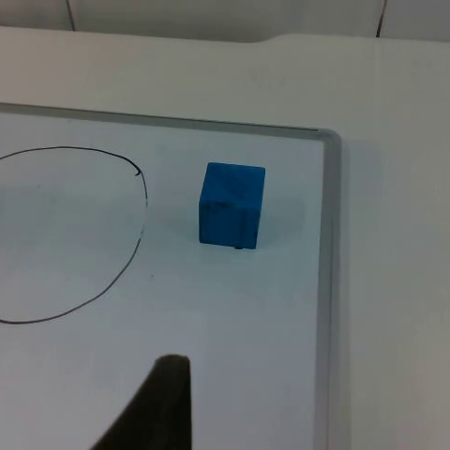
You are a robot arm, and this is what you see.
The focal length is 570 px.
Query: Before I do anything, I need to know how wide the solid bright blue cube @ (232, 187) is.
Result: 1.9 in or so.
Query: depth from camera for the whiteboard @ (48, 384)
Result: The depth is 16.1 in.
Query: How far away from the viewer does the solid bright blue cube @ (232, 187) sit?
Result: The solid bright blue cube @ (232, 187) sits about 18.3 in away.
